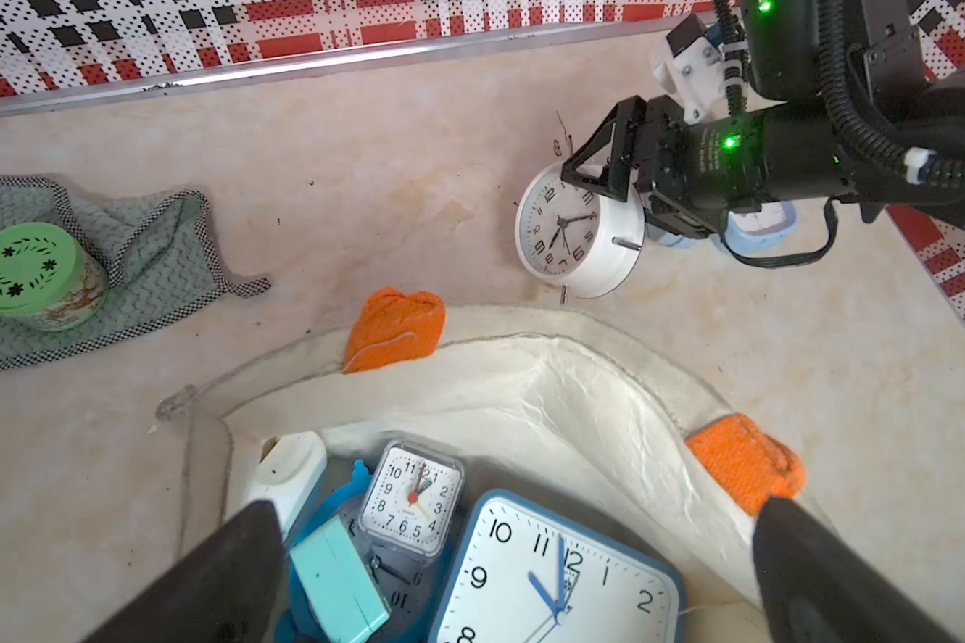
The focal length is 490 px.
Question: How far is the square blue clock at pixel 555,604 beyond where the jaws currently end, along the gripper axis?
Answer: ~11.5 centimetres.

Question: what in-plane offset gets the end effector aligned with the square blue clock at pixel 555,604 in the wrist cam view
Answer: 2.4 centimetres to the right, 23.1 centimetres down.

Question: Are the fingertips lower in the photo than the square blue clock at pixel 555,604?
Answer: No.

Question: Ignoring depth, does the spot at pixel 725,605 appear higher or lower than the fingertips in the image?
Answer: Lower.

